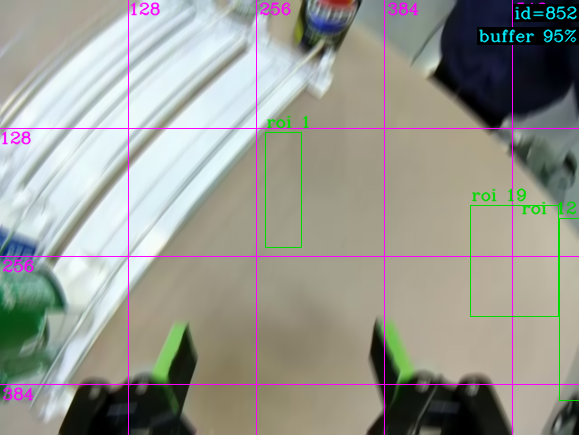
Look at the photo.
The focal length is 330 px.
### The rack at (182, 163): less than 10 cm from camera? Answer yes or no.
No

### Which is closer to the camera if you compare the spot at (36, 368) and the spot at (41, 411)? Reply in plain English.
Of the spot at (41, 411) and the spot at (36, 368), the one nearer the lens is the spot at (36, 368).

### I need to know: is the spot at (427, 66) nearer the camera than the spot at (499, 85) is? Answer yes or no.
No

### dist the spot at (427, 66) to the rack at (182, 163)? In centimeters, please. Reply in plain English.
The vector from the spot at (427, 66) to the rack at (182, 163) has a length of 169.1 cm.

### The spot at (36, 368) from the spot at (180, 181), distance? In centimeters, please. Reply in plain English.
The actual distance between the spot at (36, 368) and the spot at (180, 181) is close to 17.4 cm.

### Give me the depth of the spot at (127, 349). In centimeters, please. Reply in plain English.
From where the picture was taken, the spot at (127, 349) is about 21.8 cm away.

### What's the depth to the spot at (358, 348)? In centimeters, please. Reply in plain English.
The spot at (358, 348) has a depth from the camera of 24.9 cm.

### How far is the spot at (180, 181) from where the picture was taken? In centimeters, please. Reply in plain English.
The spot at (180, 181) sits 24.7 cm from the camera.

